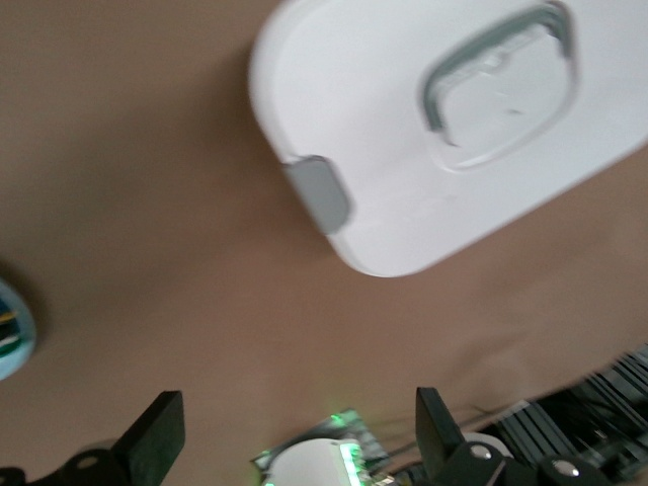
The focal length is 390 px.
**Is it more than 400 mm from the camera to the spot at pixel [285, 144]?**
Nope.

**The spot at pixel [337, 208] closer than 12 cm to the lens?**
Nope.

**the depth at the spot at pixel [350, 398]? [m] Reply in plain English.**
The camera is separated from the spot at pixel [350, 398] by 0.646 m.

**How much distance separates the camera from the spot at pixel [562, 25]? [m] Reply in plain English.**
Relative to the camera, the spot at pixel [562, 25] sits at a depth of 0.268 m.

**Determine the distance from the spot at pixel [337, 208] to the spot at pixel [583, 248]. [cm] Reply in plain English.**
The direct distance between the spot at pixel [337, 208] and the spot at pixel [583, 248] works out to 49.3 cm.

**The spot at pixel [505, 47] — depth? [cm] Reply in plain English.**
The spot at pixel [505, 47] is at a depth of 26.9 cm.

